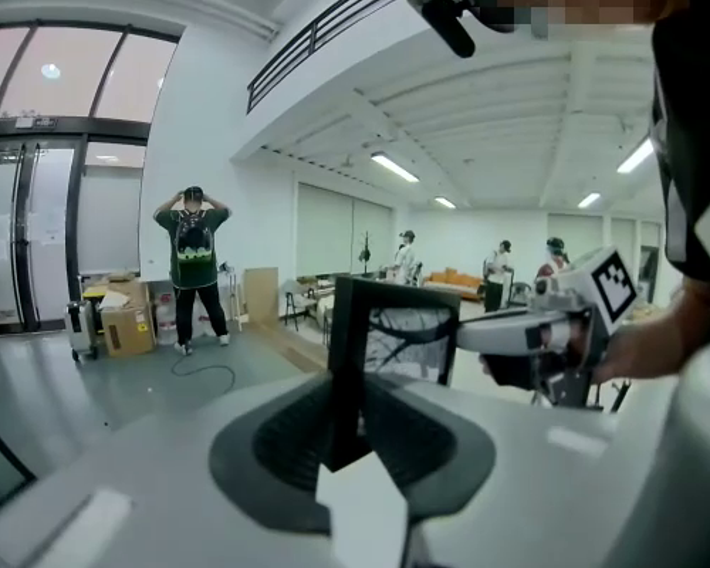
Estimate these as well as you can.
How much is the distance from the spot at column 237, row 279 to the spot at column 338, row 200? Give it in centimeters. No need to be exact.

It comes to 269 centimeters.

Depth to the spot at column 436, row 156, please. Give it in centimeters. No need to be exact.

Approximately 292 centimeters.

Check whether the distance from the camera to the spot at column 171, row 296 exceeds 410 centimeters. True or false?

False.

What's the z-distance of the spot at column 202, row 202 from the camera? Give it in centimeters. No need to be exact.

Its depth is about 171 centimeters.

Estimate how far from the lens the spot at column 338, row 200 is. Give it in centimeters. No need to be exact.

Depth: 442 centimeters.

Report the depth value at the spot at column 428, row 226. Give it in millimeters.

It's about 5997 millimeters away.

